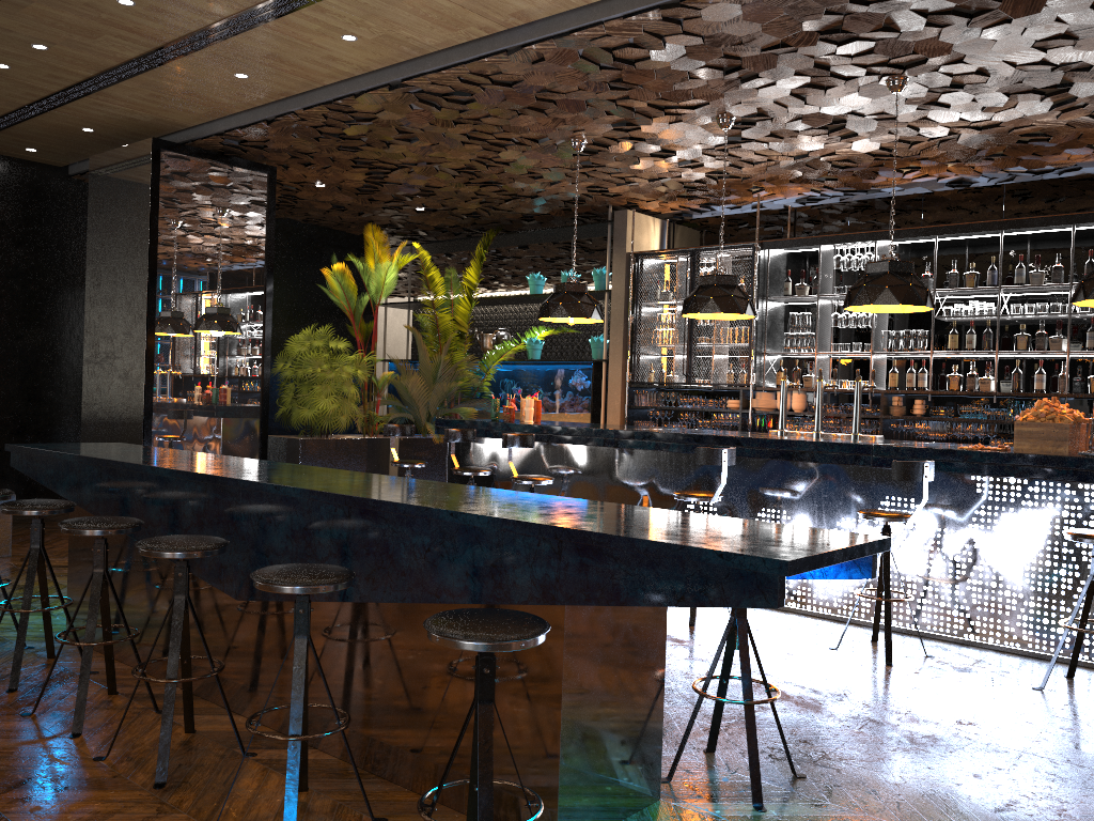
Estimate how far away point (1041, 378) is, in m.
8.244
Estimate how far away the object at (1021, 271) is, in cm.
840.3
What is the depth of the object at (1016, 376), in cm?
837.9
